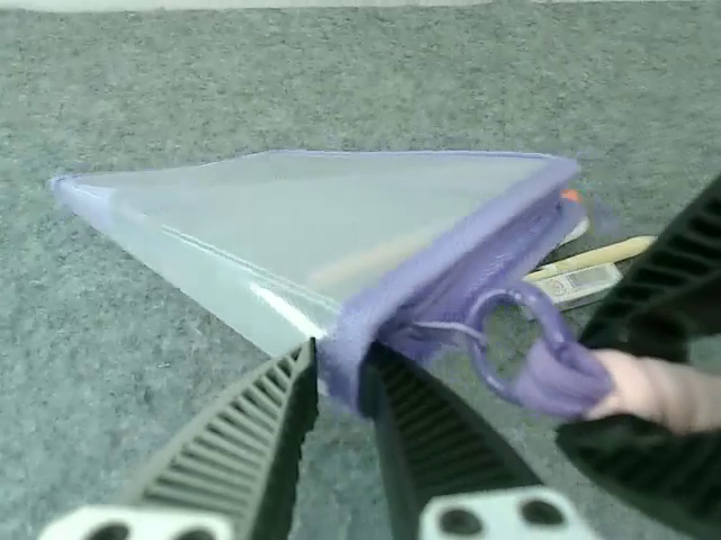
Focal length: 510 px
Looking at this photo, what's the depth of pixel column 536, row 84 (millimetres)? Answer: 410 millimetres
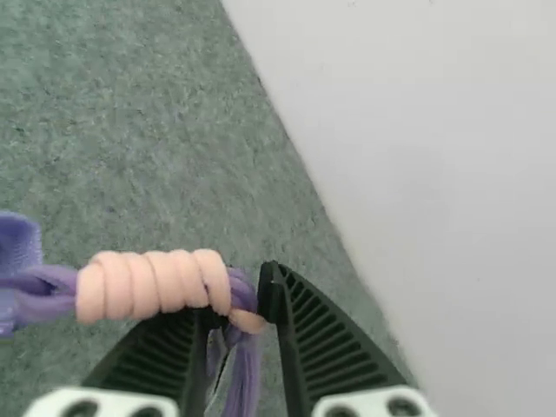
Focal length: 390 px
Looking at this photo, what's the depth of the white wall seen at column 417, row 156 (millimetres)? Answer: 328 millimetres
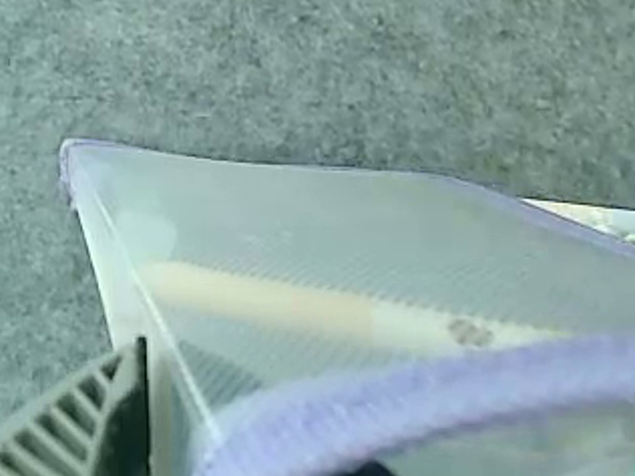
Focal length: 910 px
Looking at this photo, what's the depth of pixel column 316, row 3 (millimetres)? Answer: 326 millimetres
